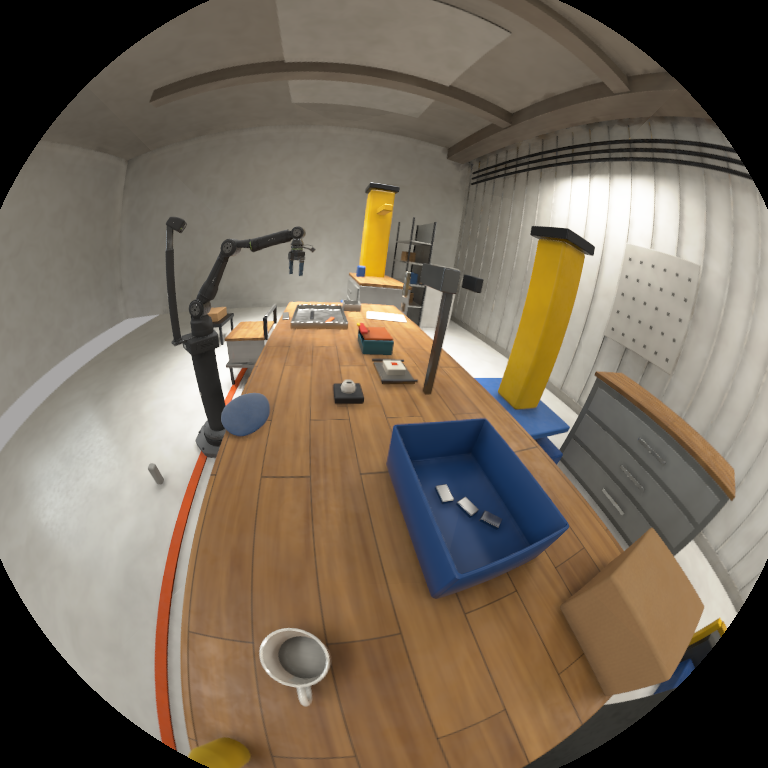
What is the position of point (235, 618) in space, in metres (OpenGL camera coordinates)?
(-0.244, -0.386, -0.237)

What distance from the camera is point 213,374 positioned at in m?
1.40

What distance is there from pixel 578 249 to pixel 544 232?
277 millimetres

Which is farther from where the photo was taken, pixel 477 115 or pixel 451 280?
pixel 477 115

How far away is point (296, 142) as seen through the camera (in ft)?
11.55

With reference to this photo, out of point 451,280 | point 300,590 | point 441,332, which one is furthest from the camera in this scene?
point 441,332

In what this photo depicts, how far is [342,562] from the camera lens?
0.38m

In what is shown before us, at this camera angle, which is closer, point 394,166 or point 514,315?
point 514,315

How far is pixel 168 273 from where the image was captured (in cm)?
94.5

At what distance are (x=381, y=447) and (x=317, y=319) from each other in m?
1.25

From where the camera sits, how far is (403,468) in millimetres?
492

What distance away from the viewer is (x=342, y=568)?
1.222 ft

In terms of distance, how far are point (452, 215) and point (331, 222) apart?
2.93 m

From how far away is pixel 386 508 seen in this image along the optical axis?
508 millimetres

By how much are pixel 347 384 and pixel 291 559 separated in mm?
572

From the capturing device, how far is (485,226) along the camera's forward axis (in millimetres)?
4395

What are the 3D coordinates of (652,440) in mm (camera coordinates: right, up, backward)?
(1859, -391, -1018)

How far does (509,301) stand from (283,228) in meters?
4.89

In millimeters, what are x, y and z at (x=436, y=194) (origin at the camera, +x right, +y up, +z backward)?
(1253, 4524, -4809)

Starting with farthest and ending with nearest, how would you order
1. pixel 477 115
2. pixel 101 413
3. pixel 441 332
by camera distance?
pixel 477 115 > pixel 101 413 > pixel 441 332

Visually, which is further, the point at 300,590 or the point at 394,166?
the point at 394,166

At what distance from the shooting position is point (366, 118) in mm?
3153

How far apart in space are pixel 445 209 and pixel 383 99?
3129mm
